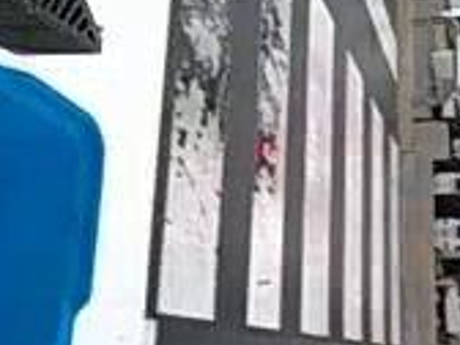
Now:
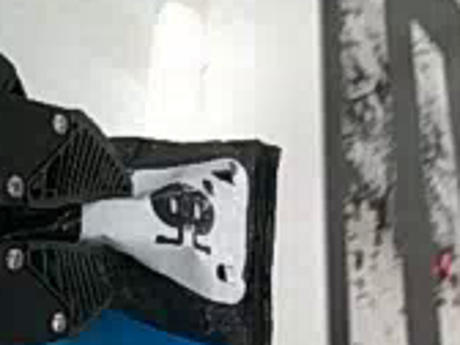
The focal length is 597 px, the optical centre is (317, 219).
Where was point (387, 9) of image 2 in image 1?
out of view
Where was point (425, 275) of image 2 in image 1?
[245, 160]
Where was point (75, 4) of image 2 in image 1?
out of view
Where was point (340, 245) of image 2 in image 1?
[168, 120]
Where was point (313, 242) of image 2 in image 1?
[148, 130]
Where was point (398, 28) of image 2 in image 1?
out of view
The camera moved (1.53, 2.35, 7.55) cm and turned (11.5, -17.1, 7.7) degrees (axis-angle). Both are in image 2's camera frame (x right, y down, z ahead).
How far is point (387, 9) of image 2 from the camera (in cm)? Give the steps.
Same point in image 1: out of view, so can't triangulate
Estimated depth ≈ 304.4 cm
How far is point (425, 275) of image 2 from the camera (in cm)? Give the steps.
Same point in image 1: (245, 160)
Lens distortion: small
Corrected for the turn = (245, 160) rotated by (-11.5, 17.1, -7.7) degrees = (426, 279)
Disparity in y = 279 - 275 = 4 px, too small to triangulate
Estimated depth ≈ 258.0 cm
